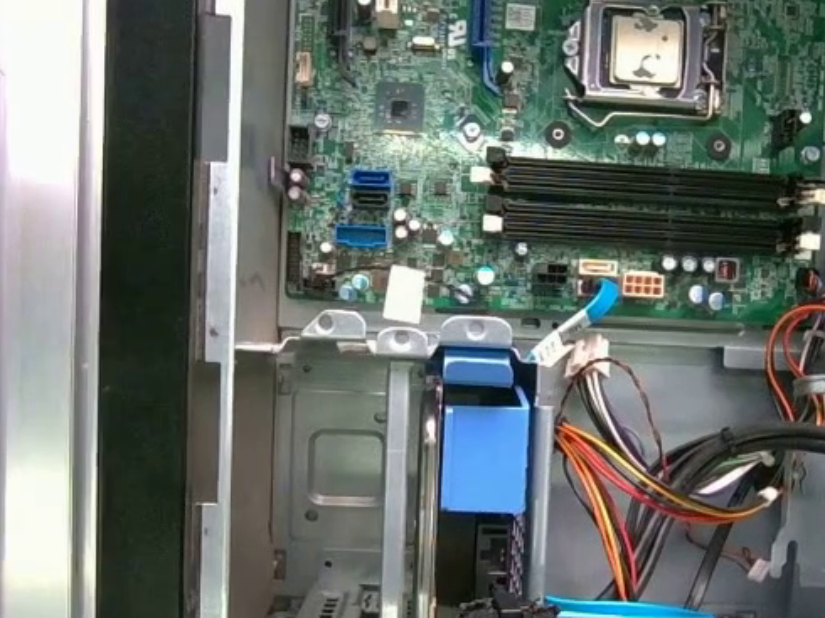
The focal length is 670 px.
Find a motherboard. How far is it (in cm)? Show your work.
Position in the image: (521, 135)
Opposite edges: (287, 133), (823, 147)
Apparent span = sqrt((823 - 287)**2 + (147 - 133)**2) = 536 px
Actual span ~ 24.6 cm
Depth = focal length * actual span / apparent span = 670 * 24.6 / 536 = 30.8 cm
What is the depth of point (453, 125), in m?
0.300
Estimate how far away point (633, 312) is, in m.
0.310
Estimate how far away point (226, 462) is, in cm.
15.3
